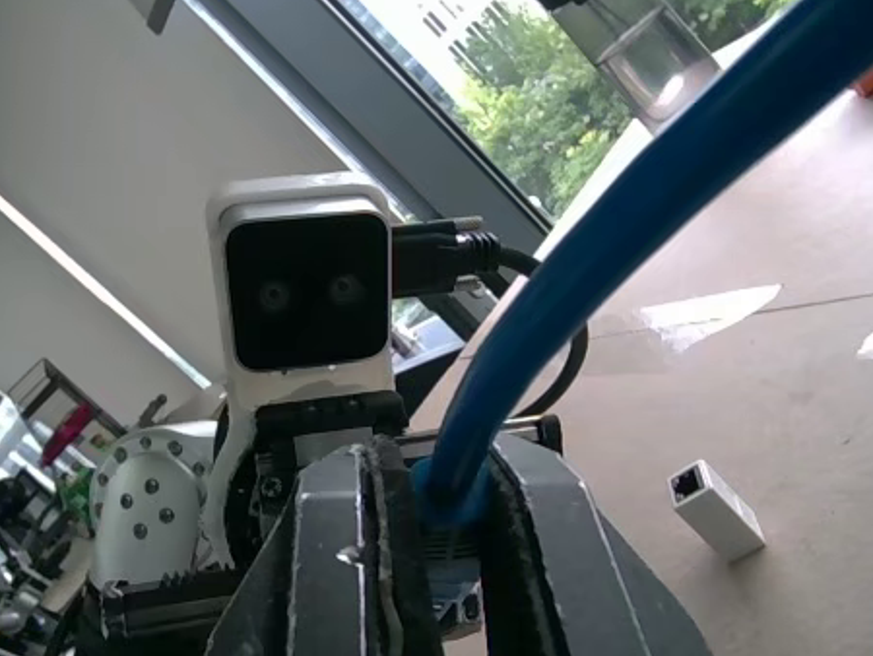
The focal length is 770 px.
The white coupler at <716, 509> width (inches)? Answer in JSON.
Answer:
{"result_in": 0.8}
